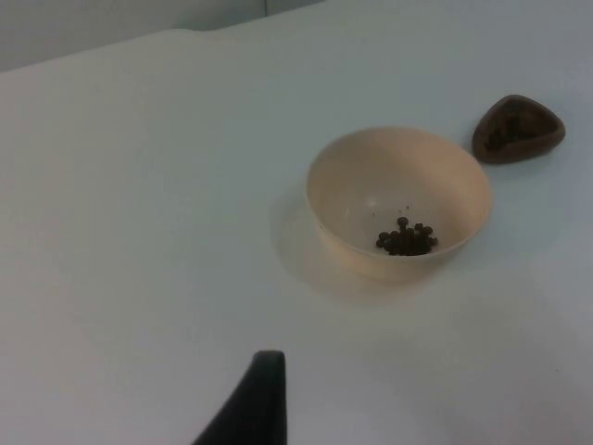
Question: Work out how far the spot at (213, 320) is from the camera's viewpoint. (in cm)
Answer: 45.6 cm

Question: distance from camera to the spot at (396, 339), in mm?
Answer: 443 mm

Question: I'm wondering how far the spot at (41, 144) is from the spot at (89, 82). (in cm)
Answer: 10.9 cm

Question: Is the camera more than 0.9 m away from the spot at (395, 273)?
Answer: no

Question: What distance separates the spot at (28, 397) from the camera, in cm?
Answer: 41.5 cm

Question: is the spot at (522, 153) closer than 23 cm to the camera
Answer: no

